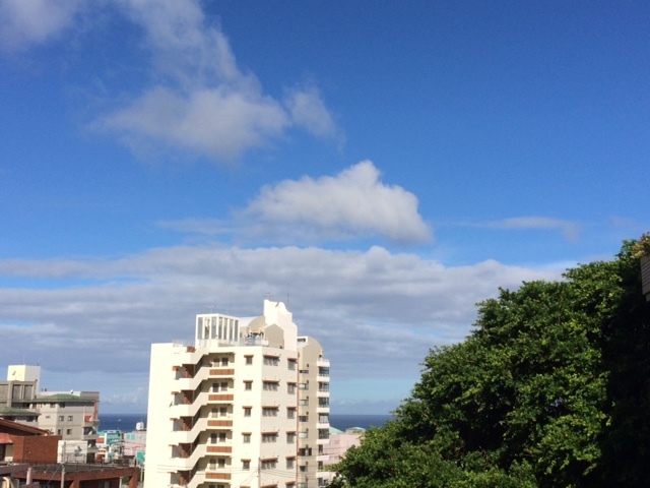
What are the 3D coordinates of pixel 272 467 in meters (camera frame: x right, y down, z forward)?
(-5.60, 23.87, 73.75)

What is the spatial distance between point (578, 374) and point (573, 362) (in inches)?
25.3

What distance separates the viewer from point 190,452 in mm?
72938

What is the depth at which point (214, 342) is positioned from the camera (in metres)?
75.6

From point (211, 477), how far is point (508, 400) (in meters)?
47.2

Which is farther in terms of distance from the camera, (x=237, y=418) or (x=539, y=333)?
(x=237, y=418)

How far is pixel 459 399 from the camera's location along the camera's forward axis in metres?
32.7

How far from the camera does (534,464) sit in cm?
2841

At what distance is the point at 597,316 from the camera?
2889 cm

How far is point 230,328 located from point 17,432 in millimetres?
29807

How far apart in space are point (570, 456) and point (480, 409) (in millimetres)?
6567

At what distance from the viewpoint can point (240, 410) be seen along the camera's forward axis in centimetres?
7262

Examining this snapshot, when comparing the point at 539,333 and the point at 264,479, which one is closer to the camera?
the point at 539,333

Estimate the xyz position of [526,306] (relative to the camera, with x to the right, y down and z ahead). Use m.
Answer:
(9.57, 2.96, 32.69)

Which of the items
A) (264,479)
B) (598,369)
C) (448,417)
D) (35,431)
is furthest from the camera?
(264,479)

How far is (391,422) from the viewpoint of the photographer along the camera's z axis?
37.9 metres

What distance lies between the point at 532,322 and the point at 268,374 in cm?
4697

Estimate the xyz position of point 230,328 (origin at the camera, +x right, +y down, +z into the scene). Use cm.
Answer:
(-1070, 956, 7762)

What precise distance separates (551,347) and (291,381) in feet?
171

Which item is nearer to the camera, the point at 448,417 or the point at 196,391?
the point at 448,417

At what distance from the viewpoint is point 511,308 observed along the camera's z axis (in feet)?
113

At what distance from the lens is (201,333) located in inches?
3009

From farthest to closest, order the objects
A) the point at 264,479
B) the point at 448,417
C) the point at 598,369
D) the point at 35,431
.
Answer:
the point at 264,479
the point at 35,431
the point at 448,417
the point at 598,369
